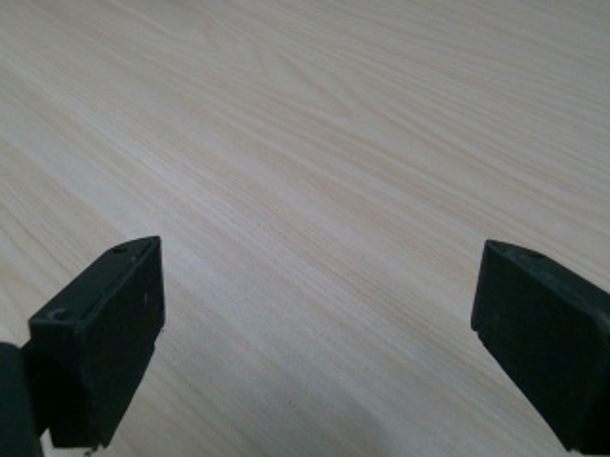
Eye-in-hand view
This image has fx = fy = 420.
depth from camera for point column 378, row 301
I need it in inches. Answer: Estimated at 6.1in.
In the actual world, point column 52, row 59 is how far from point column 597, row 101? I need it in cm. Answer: About 32.8cm apart.
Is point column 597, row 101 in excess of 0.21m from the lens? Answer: Yes
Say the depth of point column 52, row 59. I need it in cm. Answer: Point column 52, row 59 sits about 21.8cm away.
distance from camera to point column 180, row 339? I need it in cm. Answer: Close to 13.4cm.
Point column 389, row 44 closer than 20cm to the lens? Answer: No
